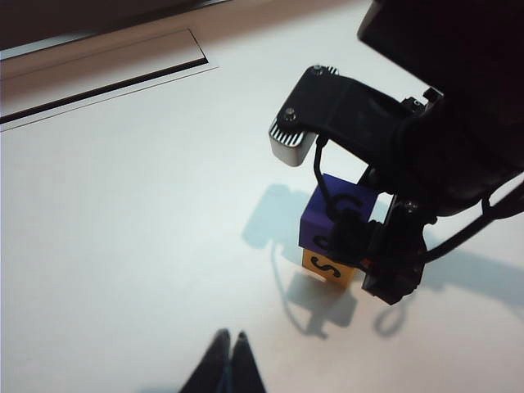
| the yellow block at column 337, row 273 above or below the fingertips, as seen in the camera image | Above |
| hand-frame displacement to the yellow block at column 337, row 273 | Right 0.073 m / down 0.156 m / forward 0.211 m |
